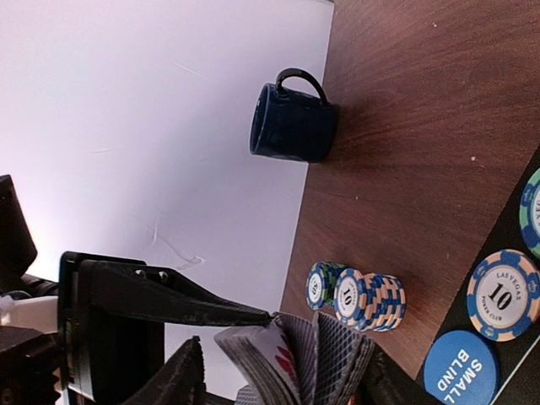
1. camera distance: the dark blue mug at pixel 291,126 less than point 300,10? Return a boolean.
True
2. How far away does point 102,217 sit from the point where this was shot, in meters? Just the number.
0.410
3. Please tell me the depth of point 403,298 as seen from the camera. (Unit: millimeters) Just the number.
167
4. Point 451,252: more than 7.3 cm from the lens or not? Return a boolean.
True
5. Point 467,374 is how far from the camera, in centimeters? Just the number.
9.8
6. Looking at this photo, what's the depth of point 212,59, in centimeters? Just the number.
41.1
